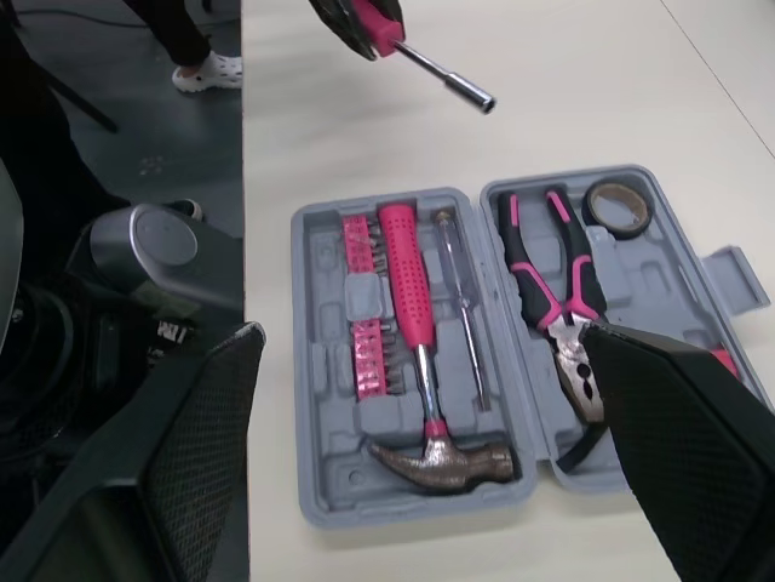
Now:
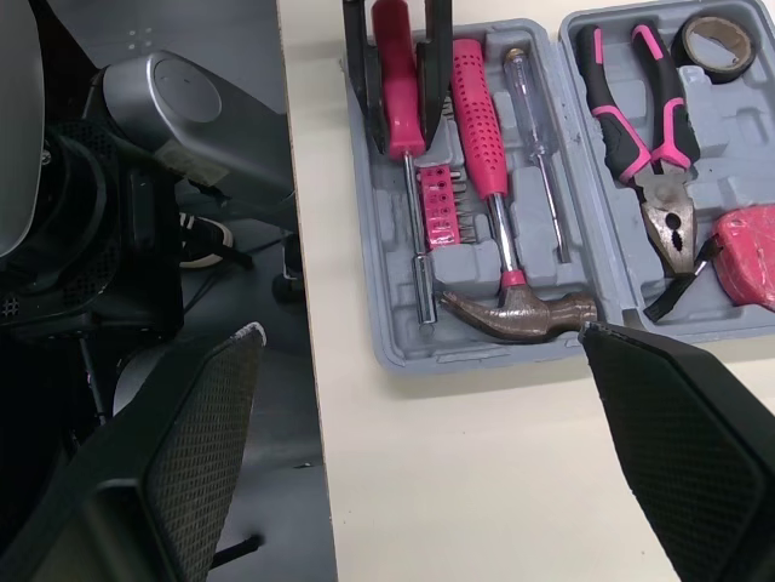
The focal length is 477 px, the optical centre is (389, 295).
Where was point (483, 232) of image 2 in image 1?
[409, 382]
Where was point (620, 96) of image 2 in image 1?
[535, 253]
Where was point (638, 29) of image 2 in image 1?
[549, 195]
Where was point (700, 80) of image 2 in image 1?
[604, 239]
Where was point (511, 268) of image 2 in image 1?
[433, 418]
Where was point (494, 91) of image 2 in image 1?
[425, 249]
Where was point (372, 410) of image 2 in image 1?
[298, 562]
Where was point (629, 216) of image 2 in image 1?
[542, 366]
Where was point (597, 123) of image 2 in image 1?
[513, 278]
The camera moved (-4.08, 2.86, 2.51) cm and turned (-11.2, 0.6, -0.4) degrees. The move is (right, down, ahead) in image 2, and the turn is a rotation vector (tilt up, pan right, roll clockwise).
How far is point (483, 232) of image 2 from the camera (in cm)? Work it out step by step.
Same point in image 1: (409, 382)
Lens distortion: small
Corrected for the turn = (409, 382) rotated by (11.2, -0.6, 0.4) degrees = (403, 288)
Shift in x = 403 − 483 = -80 px
Pixels from centre = 403 − 389 = 14 px
Depth = (focal length × move right − pixels from centre × move ahead) / shift = (477 × (-4.08) − 14 × 2.51) / (-80) = (-1946.16 − 35.14) / (-80) = -1981.3 / (-80) = 24.8 cm
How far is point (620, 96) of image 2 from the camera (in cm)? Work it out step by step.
Same point in image 1: (535, 253)
Lens distortion: small
Corrected for the turn = (535, 253) rotated by (11.2, -0.6, 0.4) degrees = (535, 157)
Shift in x = 535 − 620 = -85 px
Pixels from centre = 535 − 389 = 146 px
Depth = (focal length × move right − pixels from centre × move ahead) / shift = (477 × (-4.08) − 146 × 2.51) / (-85) = (-1946.16 − 366.46) / (-85) = -2312.62 / (-85) = 27.2 cm
